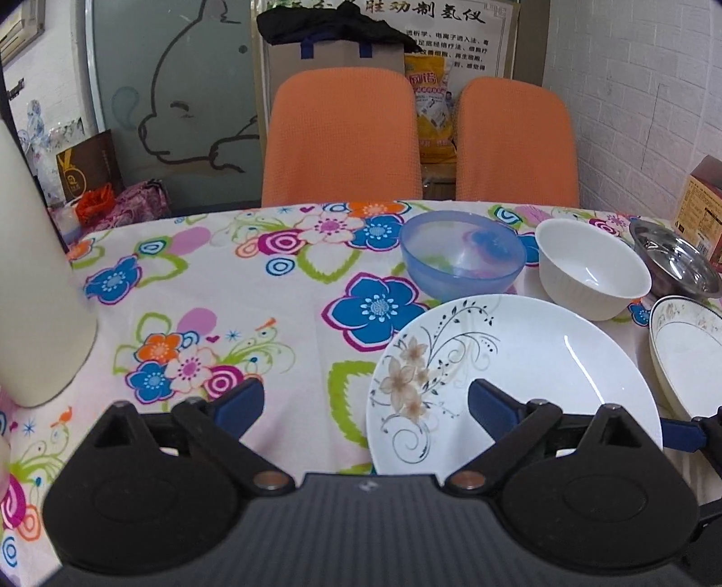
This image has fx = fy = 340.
the point at 94,342 depth estimate (centimeters)	21.4
3D distance between the point at 547,138 and the point at 474,337 (centimeters)	80.0
range to the point at 107,285 (centimeters)	27.2
distance from the point at 94,342 to the point at 252,115 (centimeters)	119.0
depth at the point at 312,339 (centimeters)	23.0
